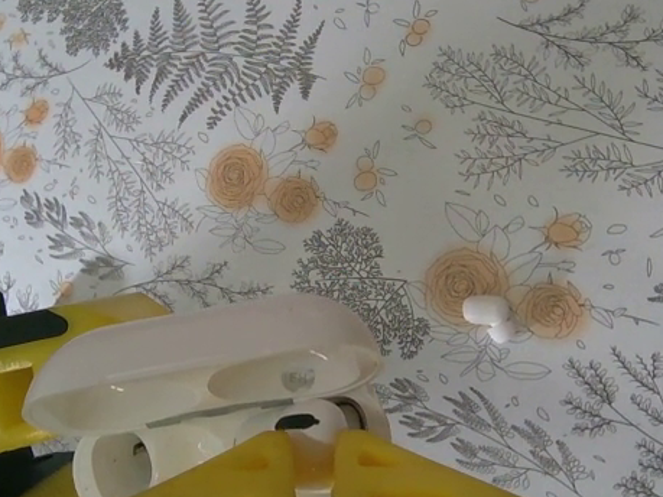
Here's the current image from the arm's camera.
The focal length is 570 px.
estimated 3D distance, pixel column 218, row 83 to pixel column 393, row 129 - 11.9 cm
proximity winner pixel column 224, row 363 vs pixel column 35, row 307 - pixel column 224, row 363
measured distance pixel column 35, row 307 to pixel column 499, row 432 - 30.0 cm
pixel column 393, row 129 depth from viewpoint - 31.2 cm
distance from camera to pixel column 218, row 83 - 35.2 cm
